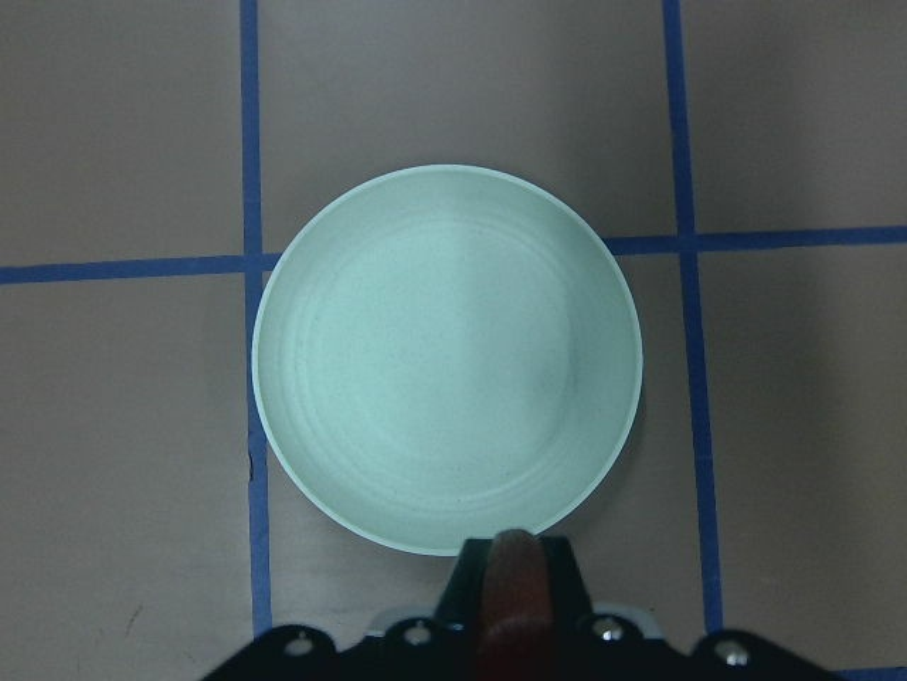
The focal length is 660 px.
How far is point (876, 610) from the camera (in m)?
0.35
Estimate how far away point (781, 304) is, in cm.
36.4
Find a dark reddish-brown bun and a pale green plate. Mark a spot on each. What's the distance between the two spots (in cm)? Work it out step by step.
Dark reddish-brown bun: at (512, 598), depth: about 13.0 cm
Pale green plate: at (447, 356), depth: about 35.9 cm
Offset in the image plane: about 4.5 cm
Depth offset = 35.9 - 13.0 = 22.9 cm
Straight-line distance = sqrt(offset in the image plane^2 + depth offset^2) = sqrt(4.5^2 + 22.9^2) = 23.3 cm
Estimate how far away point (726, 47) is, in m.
0.37
